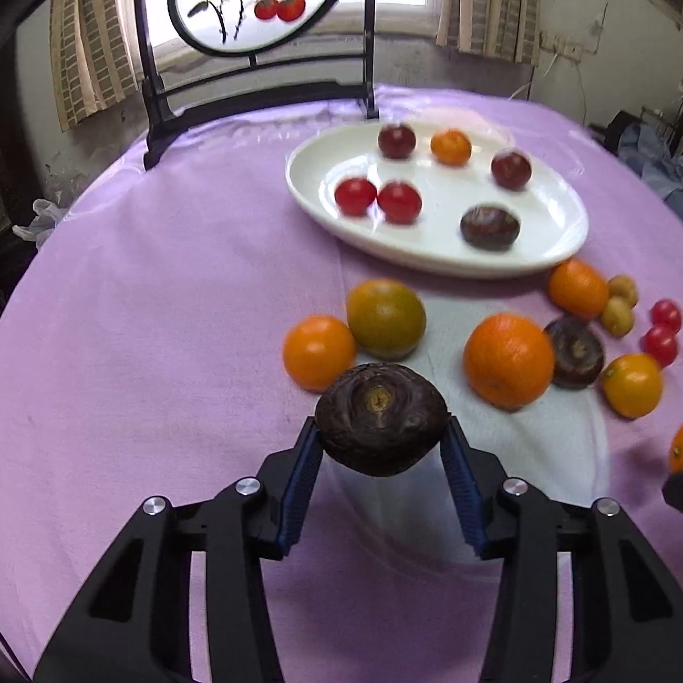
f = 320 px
[request] Which way in the image, up or down, should the robot move the white plate @ <549, 209> to put it at the big orange @ <509, 354>?
[reply] down
[request] Given a maximum jaw aperture of 2 cm, is the dark fruit @ <380, 416> too wide to be grasped between the jaws?
[reply] yes
[request] Okay, so there's the big orange @ <509, 354>. Is the white plate @ <549, 209> farther from the camera than that, or closer?
[reply] farther
[request] in the frame, does the white plate @ <549, 209> sit left or right of the dark fruit @ <380, 416>?
[reply] right
[request] Would a person carrying the dark fruit @ <380, 416> over to the big orange @ <509, 354> have to move it toward the right or the left side of the photo?
[reply] right
[request] To reach where the white plate @ <549, 209> sits, must the dark fruit @ <380, 416> move closer to the camera or farther from the camera?
[reply] farther
[request] For moving the white plate @ <549, 209> to the dark fruit @ <380, 416>, state the direction in the image: up or down.
[reply] down
